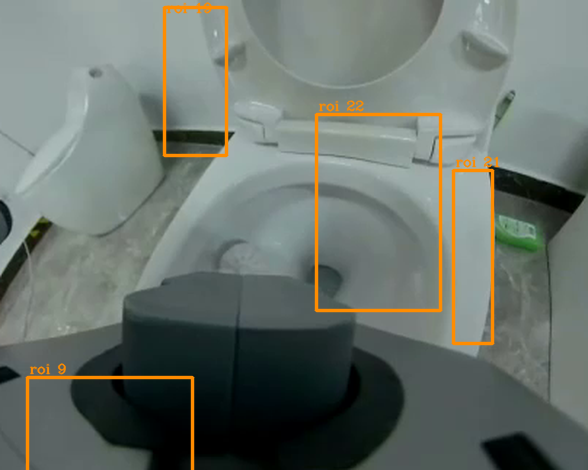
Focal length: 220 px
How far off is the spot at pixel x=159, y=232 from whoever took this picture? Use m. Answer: 0.746
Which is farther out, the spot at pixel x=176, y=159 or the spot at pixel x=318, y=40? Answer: spot at pixel x=176, y=159
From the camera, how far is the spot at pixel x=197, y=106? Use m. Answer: 0.759
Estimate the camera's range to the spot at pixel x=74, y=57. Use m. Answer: 0.586
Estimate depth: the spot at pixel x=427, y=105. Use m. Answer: 0.206
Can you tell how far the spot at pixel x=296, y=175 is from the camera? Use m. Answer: 0.298
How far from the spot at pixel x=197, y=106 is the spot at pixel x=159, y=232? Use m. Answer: 0.555
